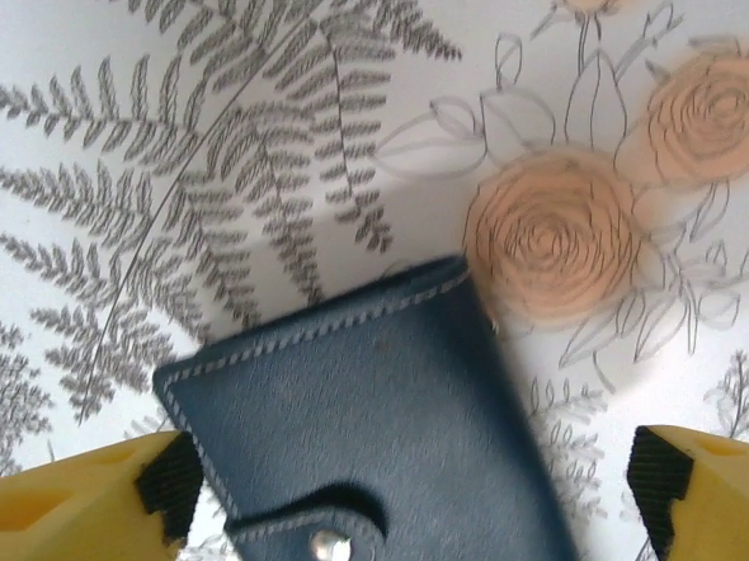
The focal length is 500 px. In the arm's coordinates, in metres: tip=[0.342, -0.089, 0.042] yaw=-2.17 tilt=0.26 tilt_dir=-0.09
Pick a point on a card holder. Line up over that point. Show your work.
Card holder: pixel (368, 415)
Where the gripper would land: (424, 411)
Error right in the image ≈ -0.012 m
Error up in the image ≈ -0.001 m
Image right, in the arm's axes = (cos(yaw), sin(yaw)) = (cos(-2.17), sin(-2.17)) = (-0.564, -0.826)
Image up, in the arm's axes = (-sin(yaw), cos(yaw)) = (0.826, -0.564)
Move = error right * image right + error up * image up = -0.012 * (-0.564, -0.826) + (-0.001) * (0.826, -0.564) = (0.006, 0.010) m
Target = tip + move = (0.342, -0.089) + (0.006, 0.010) = (0.348, -0.079) m
Distance to move = sqrt(0.006^2 + 0.010^2) = 0.012 m
Lined up before the move (within 0.02 m)? 0.012 < 0.02, so yes
